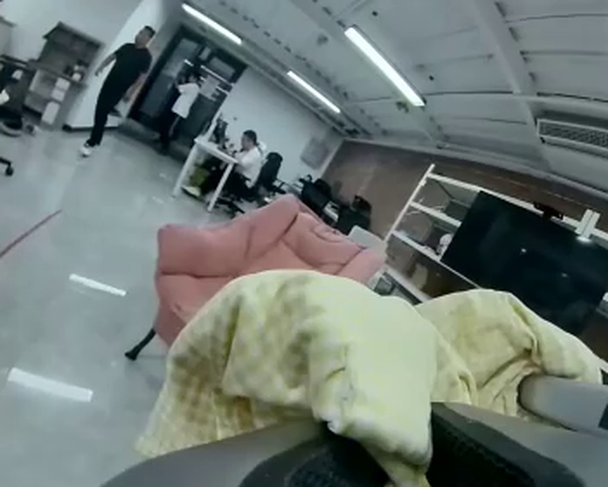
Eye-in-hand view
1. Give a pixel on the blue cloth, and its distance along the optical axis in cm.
I don't see a blue cloth.
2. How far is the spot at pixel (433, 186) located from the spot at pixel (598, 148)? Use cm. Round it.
~235 cm
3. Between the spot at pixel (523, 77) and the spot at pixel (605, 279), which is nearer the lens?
The spot at pixel (605, 279) is closer to the camera.
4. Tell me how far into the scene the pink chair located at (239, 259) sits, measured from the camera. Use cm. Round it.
The pink chair located at (239, 259) sits about 119 cm away.
